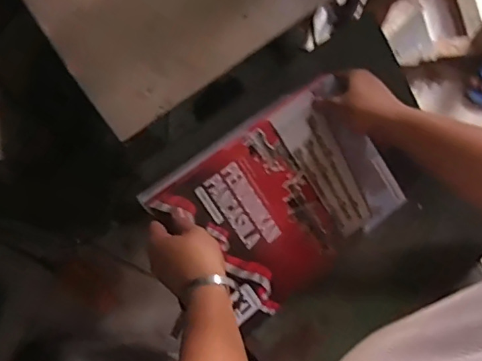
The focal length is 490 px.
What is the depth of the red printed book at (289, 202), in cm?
64.8
